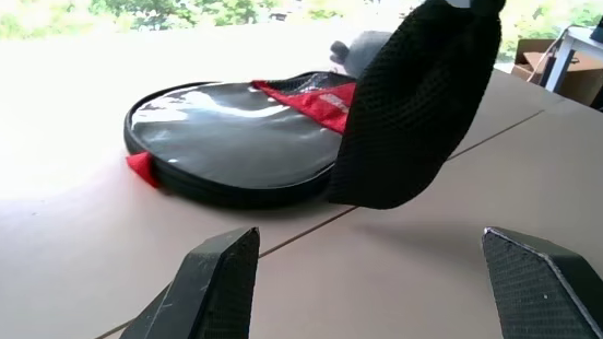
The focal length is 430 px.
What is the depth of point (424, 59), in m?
0.206
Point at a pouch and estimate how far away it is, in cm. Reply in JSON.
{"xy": [416, 108], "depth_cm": 21.5}
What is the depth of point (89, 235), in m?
0.251
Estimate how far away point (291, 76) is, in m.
0.483
